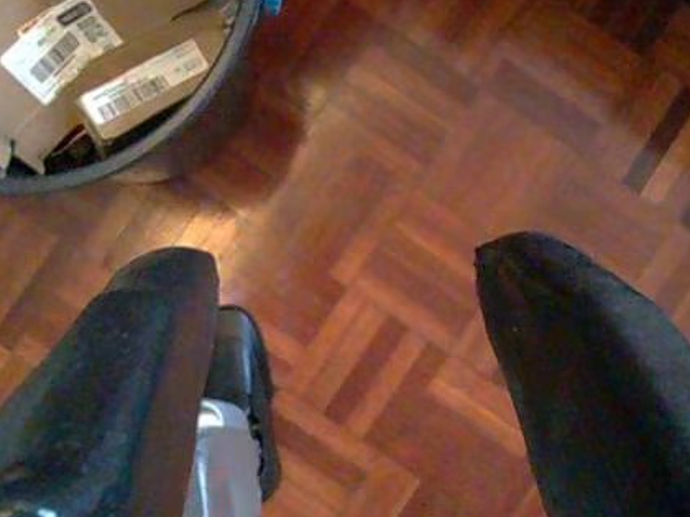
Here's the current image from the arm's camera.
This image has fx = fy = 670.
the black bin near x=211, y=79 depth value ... 15.3 inches
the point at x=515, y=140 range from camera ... 26.4 inches
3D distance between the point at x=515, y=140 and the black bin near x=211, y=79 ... 14.9 inches
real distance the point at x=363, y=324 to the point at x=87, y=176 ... 13.9 inches
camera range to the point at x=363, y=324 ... 26.4 inches
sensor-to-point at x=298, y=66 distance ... 25.9 inches
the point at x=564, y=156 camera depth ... 26.6 inches
